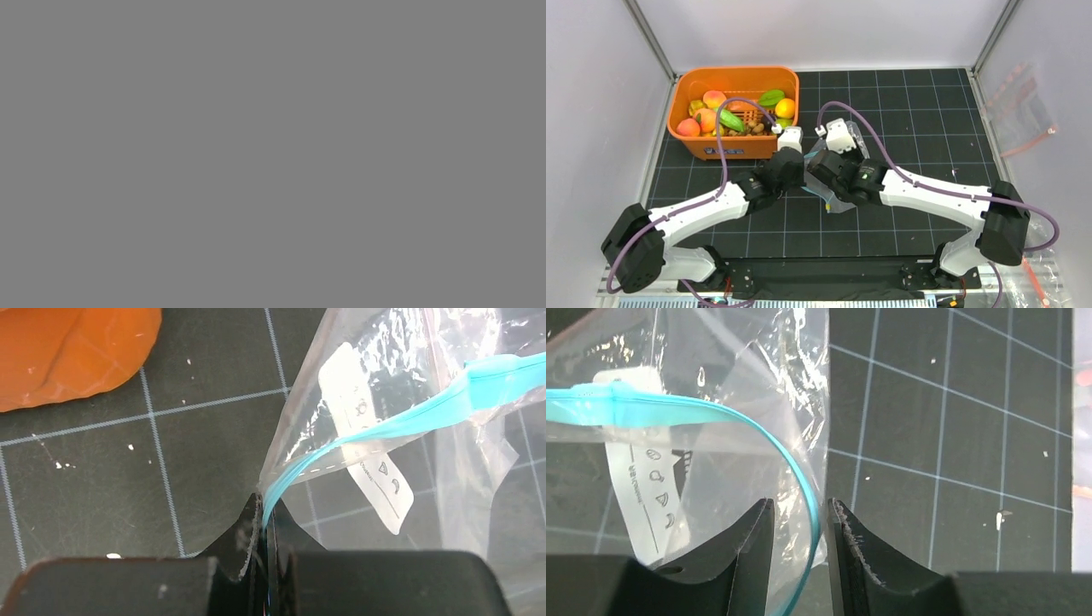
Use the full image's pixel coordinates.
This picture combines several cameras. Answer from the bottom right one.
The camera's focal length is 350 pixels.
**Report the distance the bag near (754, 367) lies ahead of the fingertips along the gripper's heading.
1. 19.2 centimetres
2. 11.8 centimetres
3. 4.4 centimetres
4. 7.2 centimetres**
1. 19.2 centimetres

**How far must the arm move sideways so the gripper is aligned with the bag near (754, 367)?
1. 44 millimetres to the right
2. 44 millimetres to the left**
2. 44 millimetres to the left

